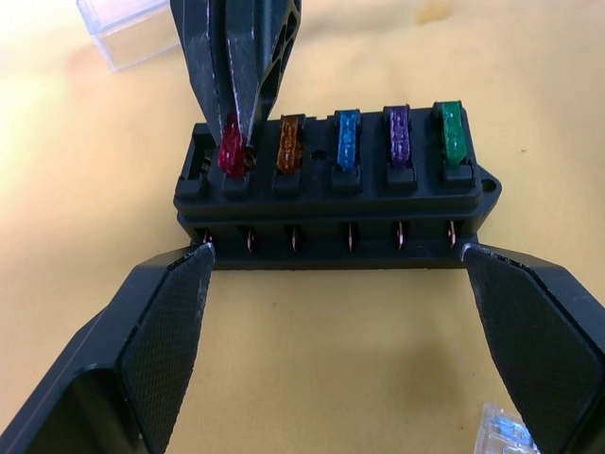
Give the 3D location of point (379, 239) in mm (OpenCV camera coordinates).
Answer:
(25, 4, 122)

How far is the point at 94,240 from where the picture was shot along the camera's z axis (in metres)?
0.148

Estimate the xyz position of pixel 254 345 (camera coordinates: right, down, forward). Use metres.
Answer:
(-0.015, 0.038, 0.118)

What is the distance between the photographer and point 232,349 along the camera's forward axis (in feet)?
0.388

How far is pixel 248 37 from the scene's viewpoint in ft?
0.323

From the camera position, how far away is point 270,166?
0.117 m

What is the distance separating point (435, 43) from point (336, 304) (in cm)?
13.6

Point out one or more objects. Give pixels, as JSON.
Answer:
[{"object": "clear cover", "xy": [127, 29]}, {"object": "pale spare fuse", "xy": [506, 429]}]

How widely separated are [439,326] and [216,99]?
94 mm

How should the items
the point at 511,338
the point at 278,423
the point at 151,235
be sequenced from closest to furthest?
the point at 511,338, the point at 278,423, the point at 151,235

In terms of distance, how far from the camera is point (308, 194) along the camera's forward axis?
0.110 m

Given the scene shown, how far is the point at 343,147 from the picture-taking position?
0.364ft

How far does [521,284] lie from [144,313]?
73mm

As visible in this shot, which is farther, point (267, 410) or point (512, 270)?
point (267, 410)

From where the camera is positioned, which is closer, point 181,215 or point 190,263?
point 190,263

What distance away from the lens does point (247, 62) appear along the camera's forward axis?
0.333 ft

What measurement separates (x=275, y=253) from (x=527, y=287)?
0.247 feet

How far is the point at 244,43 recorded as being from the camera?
0.099 m
